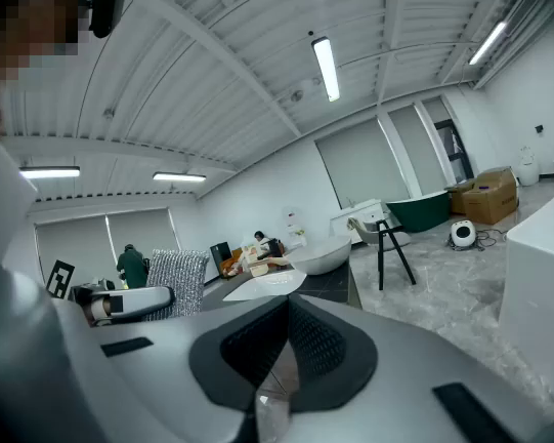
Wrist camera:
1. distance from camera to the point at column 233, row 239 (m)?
4.50
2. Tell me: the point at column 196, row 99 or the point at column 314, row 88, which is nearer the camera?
point at column 196, row 99
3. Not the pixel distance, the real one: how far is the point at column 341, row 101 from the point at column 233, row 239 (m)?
4.39
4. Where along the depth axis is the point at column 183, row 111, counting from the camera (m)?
1.71
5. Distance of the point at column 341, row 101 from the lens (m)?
2.48
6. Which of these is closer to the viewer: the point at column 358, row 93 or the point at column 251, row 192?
point at column 358, row 93
